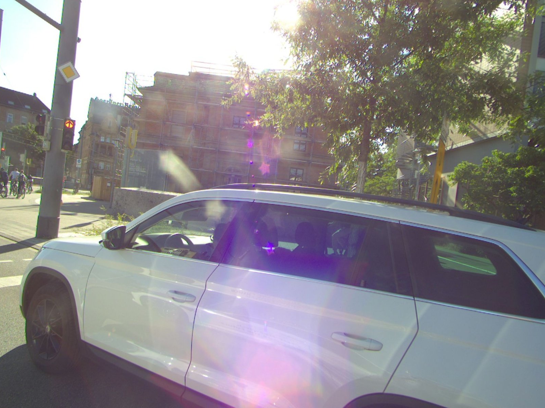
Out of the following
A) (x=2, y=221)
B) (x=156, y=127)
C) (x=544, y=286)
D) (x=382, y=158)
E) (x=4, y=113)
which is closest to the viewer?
(x=544, y=286)

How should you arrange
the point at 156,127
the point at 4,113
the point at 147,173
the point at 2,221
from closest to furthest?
the point at 2,221 → the point at 147,173 → the point at 156,127 → the point at 4,113

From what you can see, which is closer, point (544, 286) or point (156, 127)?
point (544, 286)

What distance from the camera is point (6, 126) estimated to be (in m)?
72.0

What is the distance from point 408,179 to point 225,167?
1938 cm

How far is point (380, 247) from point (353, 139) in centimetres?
411

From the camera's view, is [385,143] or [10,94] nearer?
[385,143]

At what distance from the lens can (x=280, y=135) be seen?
21.0ft

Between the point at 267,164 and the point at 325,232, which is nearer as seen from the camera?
the point at 325,232

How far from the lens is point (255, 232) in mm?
2029

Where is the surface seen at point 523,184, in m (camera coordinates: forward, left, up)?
(18.38, -13.09, 0.99)

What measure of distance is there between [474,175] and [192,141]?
23.2 meters

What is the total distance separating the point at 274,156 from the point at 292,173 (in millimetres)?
7504

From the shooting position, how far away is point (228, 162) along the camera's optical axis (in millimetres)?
32333

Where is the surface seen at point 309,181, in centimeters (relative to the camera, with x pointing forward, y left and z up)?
(3347, -362, 211)

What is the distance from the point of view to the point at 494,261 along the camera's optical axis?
5.03 feet

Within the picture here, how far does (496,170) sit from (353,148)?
19.6 meters

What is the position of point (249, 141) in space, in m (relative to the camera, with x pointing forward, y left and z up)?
(32.60, 2.26, 5.78)

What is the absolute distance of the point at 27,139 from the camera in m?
66.0

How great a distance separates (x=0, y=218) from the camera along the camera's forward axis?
11333mm

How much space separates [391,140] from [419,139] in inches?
26.3

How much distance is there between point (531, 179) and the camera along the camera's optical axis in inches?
724

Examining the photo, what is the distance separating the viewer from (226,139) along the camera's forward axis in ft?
105
